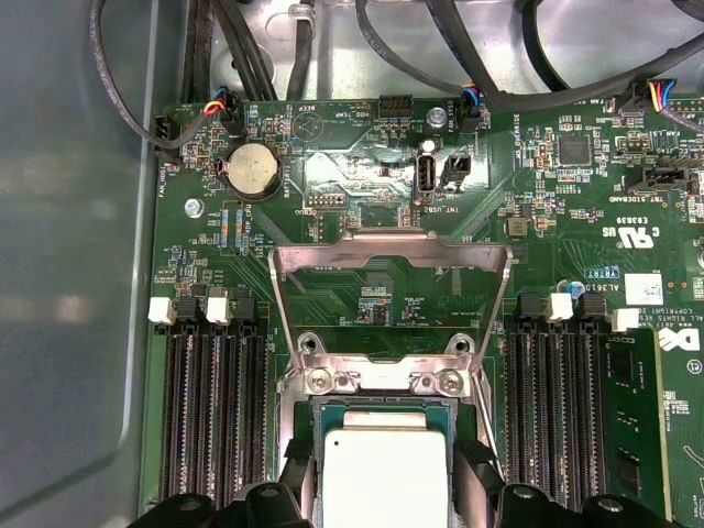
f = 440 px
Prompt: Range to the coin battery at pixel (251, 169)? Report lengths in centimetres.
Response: I'd estimate 16.6 cm.

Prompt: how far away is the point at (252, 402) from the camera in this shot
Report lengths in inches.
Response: Roughly 6.3 in.

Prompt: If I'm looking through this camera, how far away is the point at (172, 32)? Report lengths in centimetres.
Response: About 18.5 cm from the camera.

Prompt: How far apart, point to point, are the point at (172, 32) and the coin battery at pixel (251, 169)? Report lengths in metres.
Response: ~0.078 m

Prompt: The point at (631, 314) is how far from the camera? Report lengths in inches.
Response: I'd say 5.4 in.

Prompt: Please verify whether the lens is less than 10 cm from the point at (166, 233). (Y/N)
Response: N

